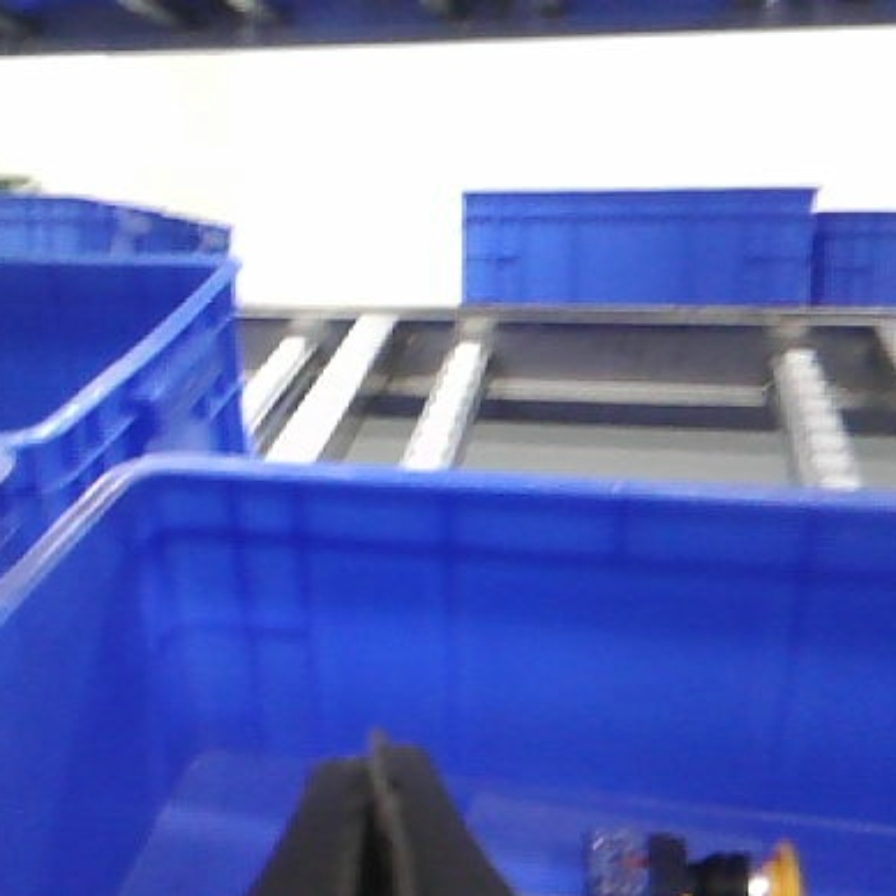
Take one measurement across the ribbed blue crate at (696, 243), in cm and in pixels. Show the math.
Physical span: about 43.1 cm
Edges: (465, 247), (811, 247)
Apparent span = 811 - 465 = 346 px
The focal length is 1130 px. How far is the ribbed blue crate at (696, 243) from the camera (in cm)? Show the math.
Distance = focal length * physical span / apparent span = 1130 * 43.1 / 346 = 140.8 cm
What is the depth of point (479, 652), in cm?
49.9
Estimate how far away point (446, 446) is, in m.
0.937
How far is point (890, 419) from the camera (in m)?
1.014
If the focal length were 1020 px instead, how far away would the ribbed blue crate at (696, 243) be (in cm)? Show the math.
Distance = focal length * physical span / apparent span = 1020 * 43.1 / 346 = 127.1 cm
